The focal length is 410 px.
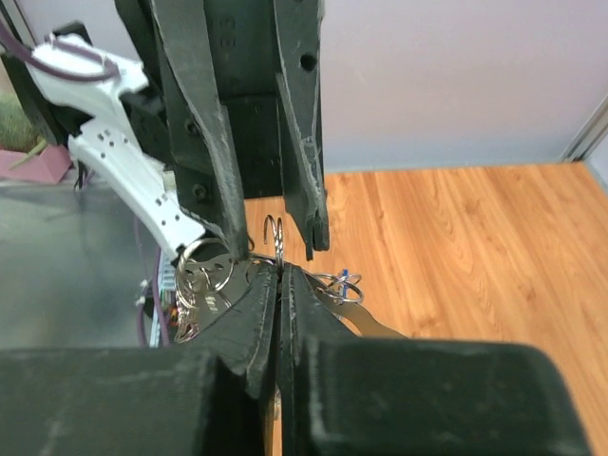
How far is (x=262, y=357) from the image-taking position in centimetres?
7.1

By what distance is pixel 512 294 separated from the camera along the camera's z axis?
67.0 cm

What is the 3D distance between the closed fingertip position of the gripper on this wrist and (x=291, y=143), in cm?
5.0

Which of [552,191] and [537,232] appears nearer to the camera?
[537,232]

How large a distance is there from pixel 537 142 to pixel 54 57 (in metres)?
0.885

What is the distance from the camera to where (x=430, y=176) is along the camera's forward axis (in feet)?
2.691

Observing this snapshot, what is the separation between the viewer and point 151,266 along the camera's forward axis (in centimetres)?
65.7

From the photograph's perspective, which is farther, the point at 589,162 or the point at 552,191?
the point at 589,162

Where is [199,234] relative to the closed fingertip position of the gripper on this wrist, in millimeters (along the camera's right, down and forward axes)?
(-119, -9, 362)

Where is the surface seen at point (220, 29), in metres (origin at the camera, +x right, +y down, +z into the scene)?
(-0.037, -0.087, 0.176)

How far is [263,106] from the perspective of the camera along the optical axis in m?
0.192

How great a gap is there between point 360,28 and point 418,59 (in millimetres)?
121

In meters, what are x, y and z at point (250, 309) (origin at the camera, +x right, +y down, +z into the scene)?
(-0.013, 0.020, 0.099)

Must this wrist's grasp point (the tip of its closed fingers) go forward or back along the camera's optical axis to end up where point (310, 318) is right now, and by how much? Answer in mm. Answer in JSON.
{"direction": "back", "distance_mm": 56}

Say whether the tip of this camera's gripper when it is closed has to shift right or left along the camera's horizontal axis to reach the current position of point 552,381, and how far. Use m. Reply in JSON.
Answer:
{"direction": "right", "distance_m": 0.035}

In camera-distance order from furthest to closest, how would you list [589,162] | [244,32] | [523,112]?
[589,162] > [523,112] > [244,32]

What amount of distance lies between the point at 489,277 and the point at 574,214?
242 mm

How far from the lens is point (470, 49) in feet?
2.274

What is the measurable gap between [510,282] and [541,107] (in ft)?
1.195

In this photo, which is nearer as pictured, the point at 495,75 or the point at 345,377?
the point at 345,377

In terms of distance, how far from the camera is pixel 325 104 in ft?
2.448

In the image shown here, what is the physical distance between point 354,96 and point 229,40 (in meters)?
0.593

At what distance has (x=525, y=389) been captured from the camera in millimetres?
33

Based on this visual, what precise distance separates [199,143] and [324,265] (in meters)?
0.513

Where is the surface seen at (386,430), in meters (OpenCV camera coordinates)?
(0.006, 0.015, 0.031)

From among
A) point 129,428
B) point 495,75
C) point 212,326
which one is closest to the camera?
point 129,428

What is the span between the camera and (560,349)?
62.0cm
